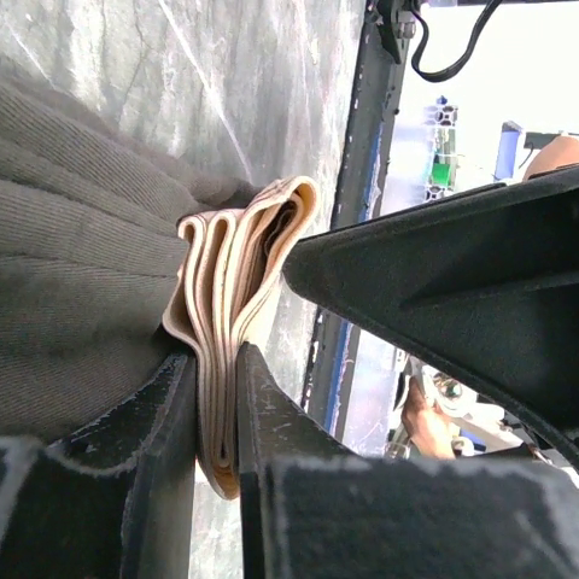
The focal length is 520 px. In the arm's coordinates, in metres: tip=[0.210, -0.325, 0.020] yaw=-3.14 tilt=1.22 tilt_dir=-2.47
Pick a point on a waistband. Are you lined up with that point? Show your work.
Waistband: pixel (233, 303)
Going straight down, the gripper lands at: (180, 345)
Gap right in the image ≈ -0.011 m, ignoring height (the point only appears right of the landing spot because of the viewpoint)
Gap up in the image ≈ 0.019 m
Image right, in the arm's axes = (cos(yaw), sin(yaw)) = (cos(-3.14), sin(-3.14)) = (-1.000, -0.002)
Image up, in the arm's axes = (-sin(yaw), cos(yaw)) = (0.002, -1.000)
Move = gap right × image right + gap up × image up = -0.011 × (-1.000, -0.002) + 0.019 × (0.002, -1.000) = (0.011, -0.019) m
Target = tip + move = (0.210, -0.325) + (0.011, -0.019) = (0.221, -0.344) m
Length of the move = √(0.011² + (-0.019)²) = 0.022 m
Lined up (within 0.02 m)? 0.022 ≥ 0.02, so no
